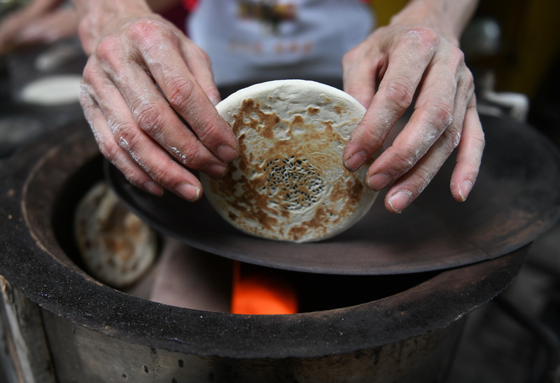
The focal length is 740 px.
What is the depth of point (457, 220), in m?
0.534
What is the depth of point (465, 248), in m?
0.496
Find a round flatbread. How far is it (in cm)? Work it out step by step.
Location: (290, 162)
Edges: (289, 80), (292, 241)
Size in pixels = √((292 − 289)² + (241 − 80)²) = 161 px
Actual size ≈ 10.8 cm
Depth = focal length × actual size ÷ size in pixels = 740 × 10.8 ÷ 161 = 49.6 cm
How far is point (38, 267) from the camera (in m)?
0.476
